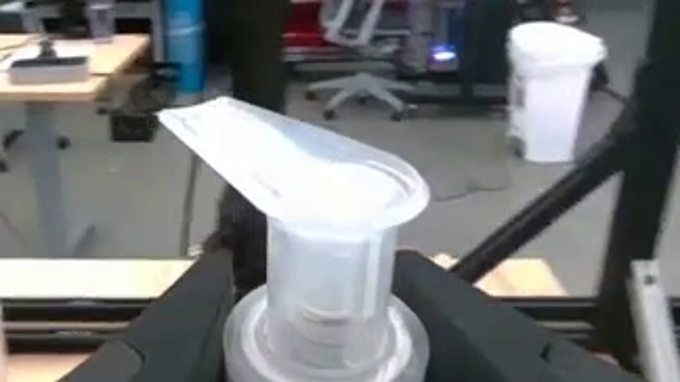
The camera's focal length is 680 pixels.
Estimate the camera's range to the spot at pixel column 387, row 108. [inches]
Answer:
167.8in
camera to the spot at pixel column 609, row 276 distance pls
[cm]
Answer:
70.5cm
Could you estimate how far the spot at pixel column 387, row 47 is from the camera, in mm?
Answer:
4548mm
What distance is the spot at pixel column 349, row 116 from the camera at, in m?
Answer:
4.147m
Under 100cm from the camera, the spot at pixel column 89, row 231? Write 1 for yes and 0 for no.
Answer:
0
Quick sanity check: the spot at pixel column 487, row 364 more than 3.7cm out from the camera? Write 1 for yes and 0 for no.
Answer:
1
